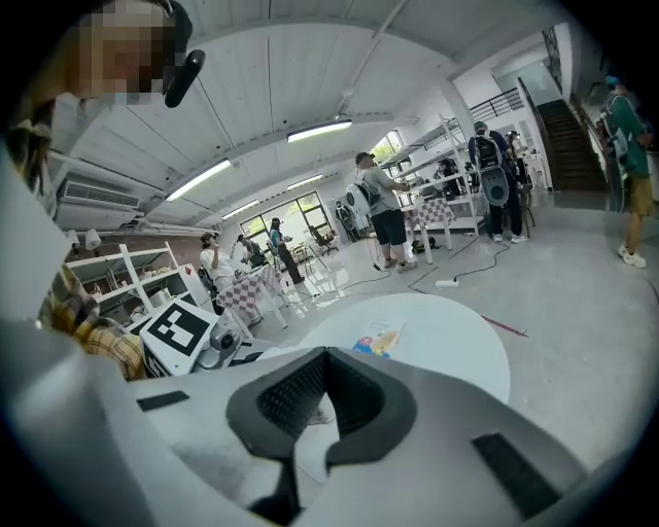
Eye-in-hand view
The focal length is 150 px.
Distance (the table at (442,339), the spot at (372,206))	1.79m
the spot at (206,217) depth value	3.39m
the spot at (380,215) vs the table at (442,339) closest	the table at (442,339)
